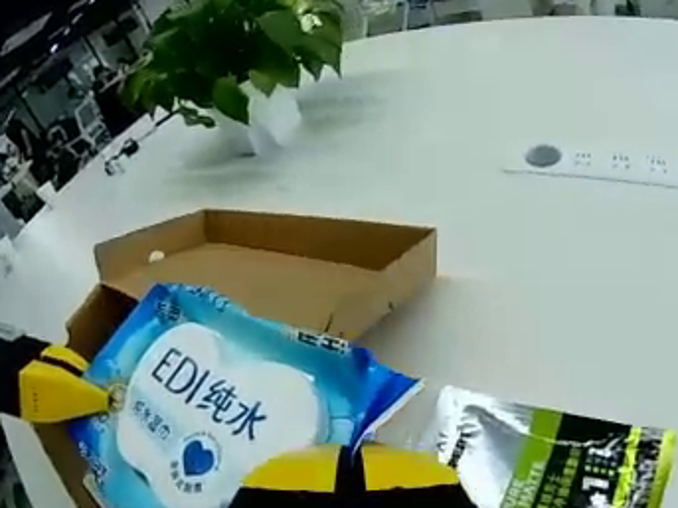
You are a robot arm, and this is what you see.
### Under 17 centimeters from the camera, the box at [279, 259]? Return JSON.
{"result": false}

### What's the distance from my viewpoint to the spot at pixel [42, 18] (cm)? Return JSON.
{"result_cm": 421.5}

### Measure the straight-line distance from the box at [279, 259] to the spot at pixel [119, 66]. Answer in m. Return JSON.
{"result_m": 6.465}

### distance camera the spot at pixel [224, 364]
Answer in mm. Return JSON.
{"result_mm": 160}

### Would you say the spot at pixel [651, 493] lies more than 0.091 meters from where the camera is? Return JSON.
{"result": true}

